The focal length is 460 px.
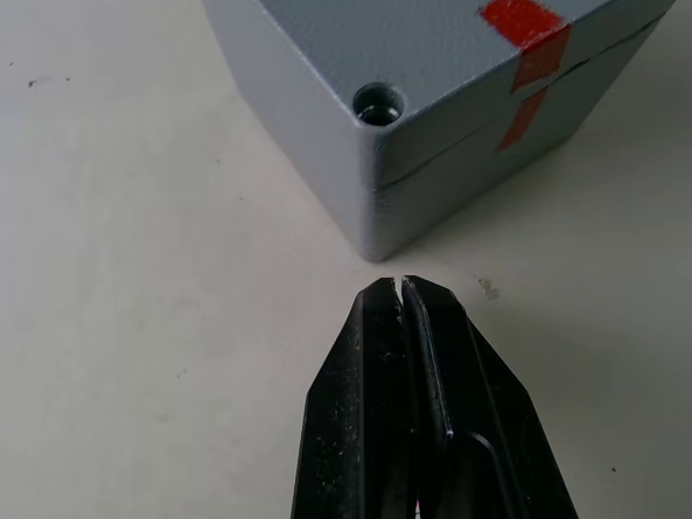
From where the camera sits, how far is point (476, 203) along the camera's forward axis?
0.401ft

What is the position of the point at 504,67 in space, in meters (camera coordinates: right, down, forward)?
(0.025, -0.030, 0.071)

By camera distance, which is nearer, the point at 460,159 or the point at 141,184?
the point at 460,159

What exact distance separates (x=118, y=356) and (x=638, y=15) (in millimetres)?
133

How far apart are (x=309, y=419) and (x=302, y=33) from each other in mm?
60

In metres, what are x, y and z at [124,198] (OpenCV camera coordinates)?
(-0.061, -0.017, 0.126)

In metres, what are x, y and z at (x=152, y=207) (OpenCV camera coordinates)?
(-0.052, -0.014, 0.125)

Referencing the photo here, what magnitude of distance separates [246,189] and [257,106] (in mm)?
22

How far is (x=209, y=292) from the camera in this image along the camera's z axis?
0.115 meters

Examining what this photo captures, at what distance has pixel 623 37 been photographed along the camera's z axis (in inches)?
3.45

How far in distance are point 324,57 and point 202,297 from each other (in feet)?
0.223

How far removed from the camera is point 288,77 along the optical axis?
0.281 ft

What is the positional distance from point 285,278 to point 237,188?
2.9 centimetres

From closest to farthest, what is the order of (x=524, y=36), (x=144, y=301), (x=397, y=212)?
1. (x=524, y=36)
2. (x=397, y=212)
3. (x=144, y=301)

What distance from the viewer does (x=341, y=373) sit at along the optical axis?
2.67 inches

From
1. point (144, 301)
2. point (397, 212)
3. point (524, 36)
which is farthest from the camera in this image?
point (144, 301)

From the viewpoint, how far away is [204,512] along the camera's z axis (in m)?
0.100

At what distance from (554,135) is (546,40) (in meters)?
0.048

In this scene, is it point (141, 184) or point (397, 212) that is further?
point (141, 184)

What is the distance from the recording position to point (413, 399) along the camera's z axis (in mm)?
62

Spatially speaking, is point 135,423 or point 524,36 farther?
point 135,423

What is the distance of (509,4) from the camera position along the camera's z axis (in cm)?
7.4

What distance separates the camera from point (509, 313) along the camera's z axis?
0.360 feet
